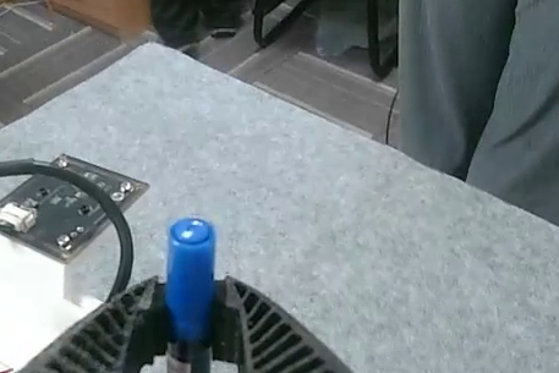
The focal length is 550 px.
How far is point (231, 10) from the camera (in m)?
2.052
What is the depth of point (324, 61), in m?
1.788
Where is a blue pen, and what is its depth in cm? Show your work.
Location: (192, 235)
Opposite edges: (168, 358), (211, 358)
Apparent span = 211 - 168 = 43 px
True span ≈ 1.0 cm
Distance from the camera = focal length × true span / apparent span = 550 × 1.0 / 43 = 12.8 cm
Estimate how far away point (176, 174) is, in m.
0.553
